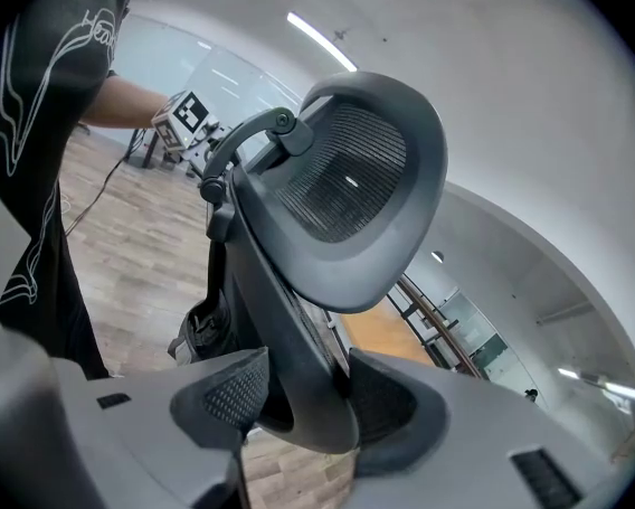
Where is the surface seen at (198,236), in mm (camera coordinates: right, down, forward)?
(-1439, -233, 1786)

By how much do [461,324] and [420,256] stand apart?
296.1cm

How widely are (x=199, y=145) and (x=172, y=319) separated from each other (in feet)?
3.921

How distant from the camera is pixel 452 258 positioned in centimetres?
480.5

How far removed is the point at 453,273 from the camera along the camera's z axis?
509.1 cm

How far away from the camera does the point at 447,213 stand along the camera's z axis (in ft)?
13.482

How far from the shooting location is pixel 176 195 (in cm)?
205.3

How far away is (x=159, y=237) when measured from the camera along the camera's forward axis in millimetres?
1310

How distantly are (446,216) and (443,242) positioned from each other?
100.6 centimetres

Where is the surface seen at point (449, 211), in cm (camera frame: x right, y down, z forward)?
(369.2, -122.3, 401.1)

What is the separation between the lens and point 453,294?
5313mm

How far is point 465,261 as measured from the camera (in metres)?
4.348

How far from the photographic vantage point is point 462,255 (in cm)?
436.3

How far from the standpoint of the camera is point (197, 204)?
2.304 m

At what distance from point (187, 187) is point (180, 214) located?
1071mm

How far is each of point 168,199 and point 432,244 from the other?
699.7 centimetres

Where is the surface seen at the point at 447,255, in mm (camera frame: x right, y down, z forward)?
(4394, -12, 4935)
